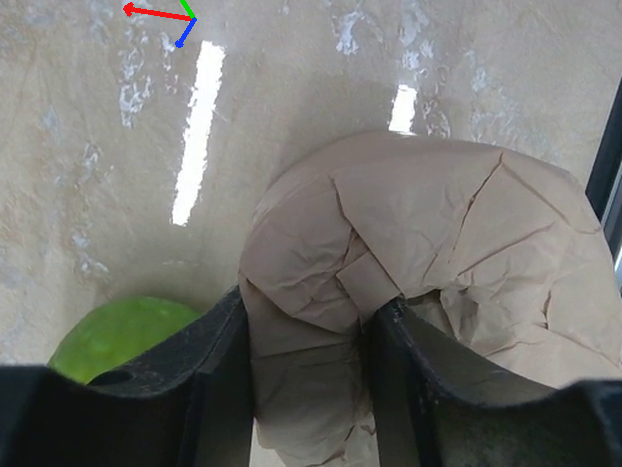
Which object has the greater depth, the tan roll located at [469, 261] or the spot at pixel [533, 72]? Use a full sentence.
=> As for the tan roll located at [469, 261] and the spot at pixel [533, 72], the farther away is the spot at pixel [533, 72].
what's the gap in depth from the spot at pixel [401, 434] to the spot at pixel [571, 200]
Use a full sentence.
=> From the camera, the spot at pixel [571, 200] is more distant than the spot at pixel [401, 434] by 3.2cm.
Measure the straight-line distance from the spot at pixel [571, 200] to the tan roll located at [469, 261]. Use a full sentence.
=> The estimated distance from the tan roll located at [469, 261] to the spot at pixel [571, 200] is 3.2cm.
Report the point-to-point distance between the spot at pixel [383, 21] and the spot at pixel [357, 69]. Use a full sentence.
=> In the real scene, the spot at pixel [383, 21] and the spot at pixel [357, 69] are separated by 2.4cm, point to point.
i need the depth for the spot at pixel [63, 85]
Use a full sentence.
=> The picture puts the spot at pixel [63, 85] at a depth of 21.3cm.
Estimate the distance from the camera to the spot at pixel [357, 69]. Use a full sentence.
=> Judging by eye, the spot at pixel [357, 69] is 21.9cm from the camera.
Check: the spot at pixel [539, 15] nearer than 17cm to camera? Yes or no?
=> no
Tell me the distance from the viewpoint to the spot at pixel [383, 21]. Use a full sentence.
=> The camera sees the spot at pixel [383, 21] at a depth of 21.5cm.
